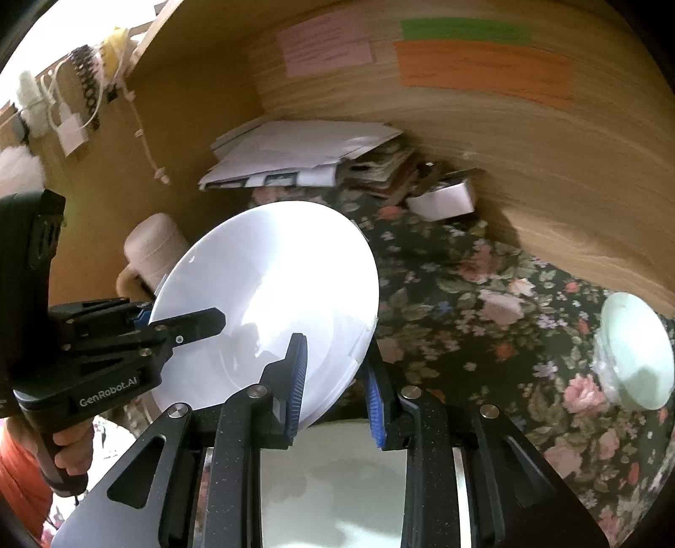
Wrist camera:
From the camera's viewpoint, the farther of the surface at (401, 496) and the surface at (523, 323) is the surface at (523, 323).
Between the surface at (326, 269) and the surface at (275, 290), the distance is 41 mm.
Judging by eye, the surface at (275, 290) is 174 mm from the camera.
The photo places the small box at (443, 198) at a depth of 247 mm.
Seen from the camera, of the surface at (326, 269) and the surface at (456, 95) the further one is the surface at (456, 95).
